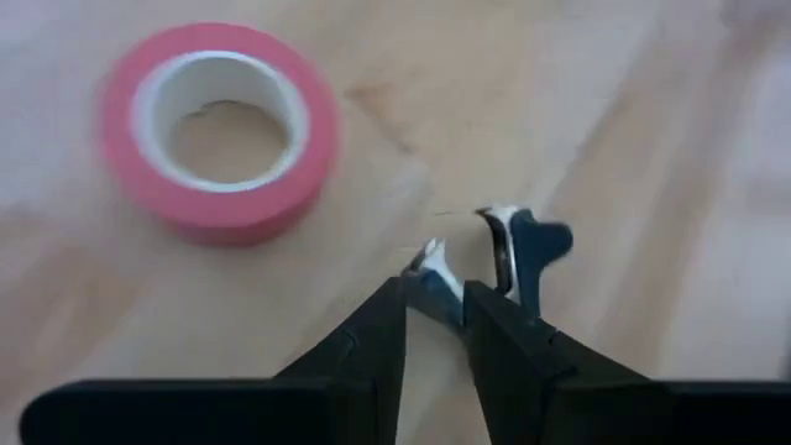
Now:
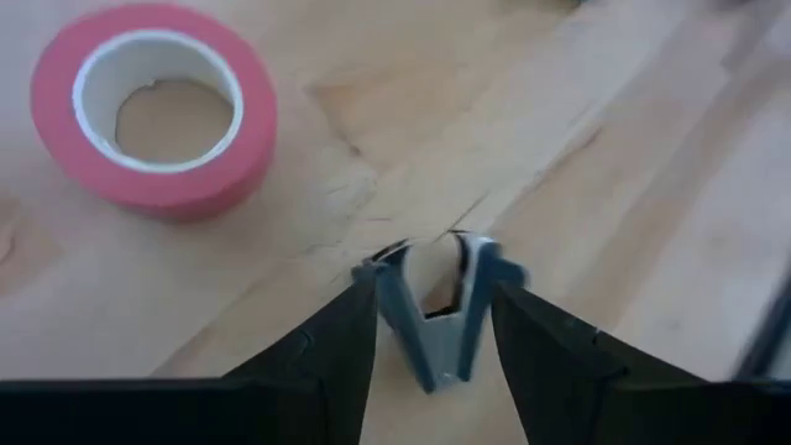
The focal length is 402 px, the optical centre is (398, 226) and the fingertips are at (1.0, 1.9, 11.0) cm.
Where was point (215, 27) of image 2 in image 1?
[270, 44]
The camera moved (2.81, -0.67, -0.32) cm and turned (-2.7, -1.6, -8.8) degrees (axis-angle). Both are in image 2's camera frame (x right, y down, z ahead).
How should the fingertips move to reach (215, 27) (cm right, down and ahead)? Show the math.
Same point in image 1: (270, 44)
Lens distortion: small
Without the rotation = (270, 44) rotated by (2.7, 1.6, 8.8) degrees = (310, 5)
Shift in x = 310 - 215 = 95 px
Pixels from centre = 310 - 398 = -88 px
Depth = (focal length · move right - pixels from centre · move ahead) / shift = (402 · 2.81 - (-88) · (-0.32)) / 95 = (1129.62 - 28.16) / 95 = 1101.46 / 95 = 11.6 cm
Right of the camera = (x - centre x) · depth / focal length = (215 - 398) · 11.6 / 402 = -5.3 cm
Down from the camera = (y - centre y) · depth / focal length = (27 - 226) · 11.6 / 402 = -5.7 cm
From the fingertips = (right, down, depth) - fingertips = (-5.3, -5.7, 11.6) - (1.0, 1.9, 11.0) = (-6.3, -7.6, 0.6) cm
Would closing now pinch that exact spot? no
